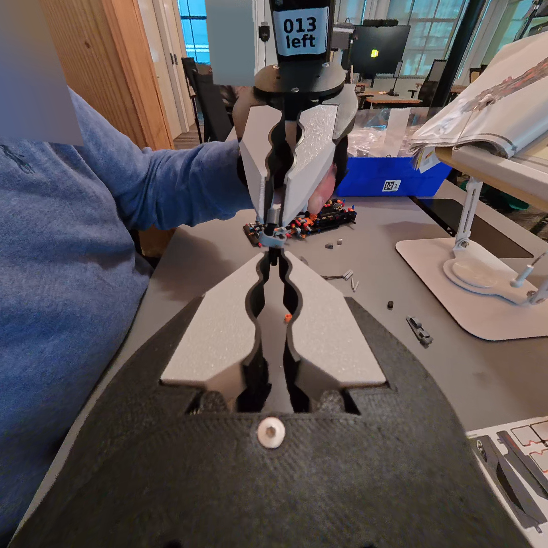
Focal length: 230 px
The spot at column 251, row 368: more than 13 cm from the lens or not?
no

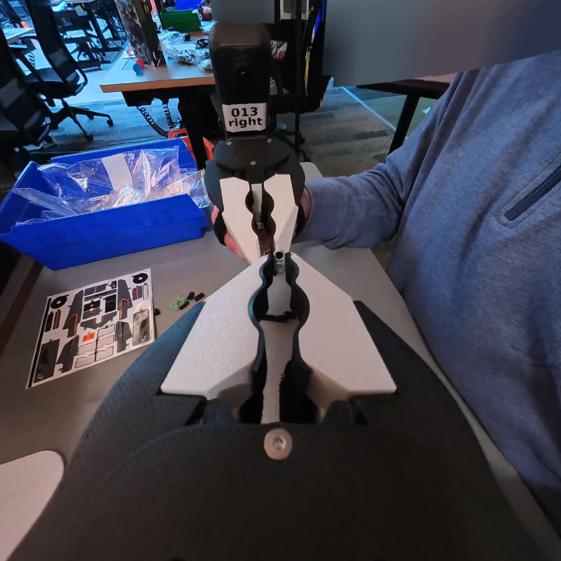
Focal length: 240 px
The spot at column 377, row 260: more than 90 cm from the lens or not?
no

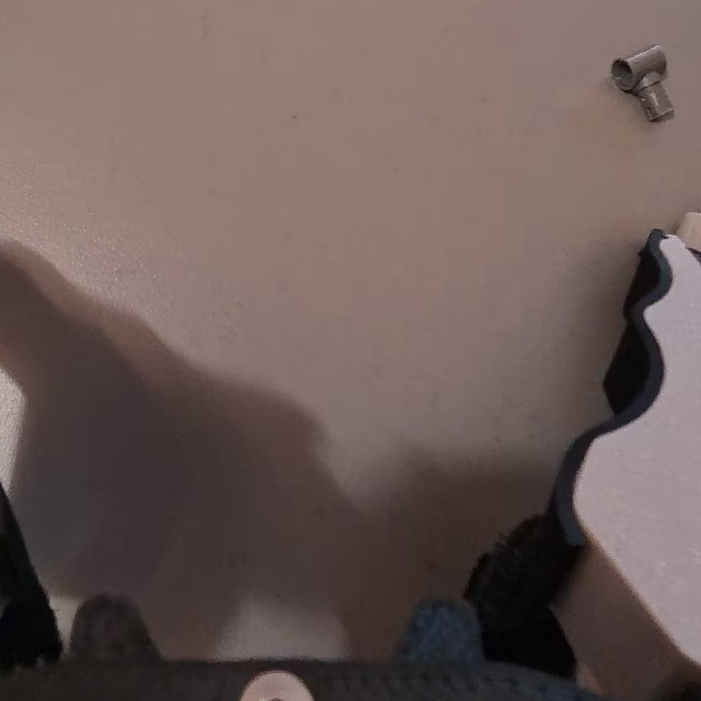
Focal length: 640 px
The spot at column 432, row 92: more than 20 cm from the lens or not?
no

